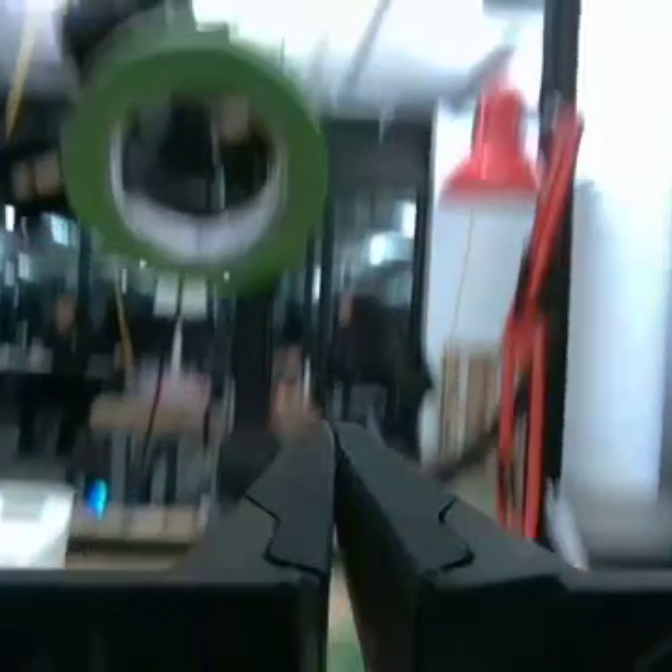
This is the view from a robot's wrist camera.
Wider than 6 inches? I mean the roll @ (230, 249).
No
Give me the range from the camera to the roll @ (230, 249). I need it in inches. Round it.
12 inches
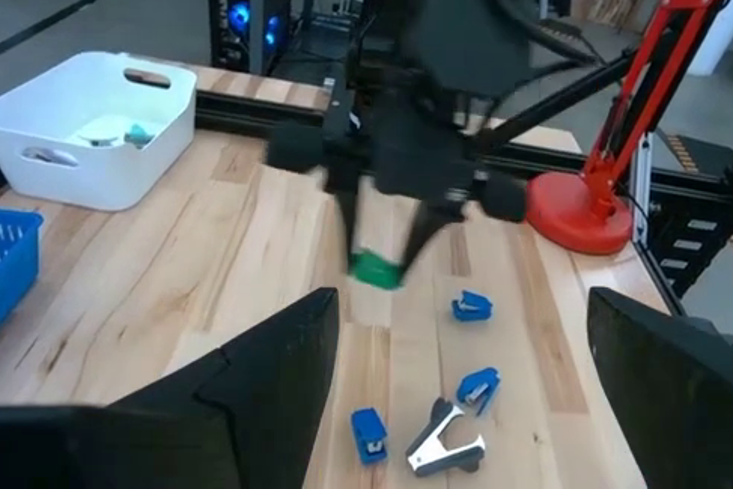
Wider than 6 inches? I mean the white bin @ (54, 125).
Yes
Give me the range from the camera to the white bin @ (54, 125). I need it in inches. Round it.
21 inches
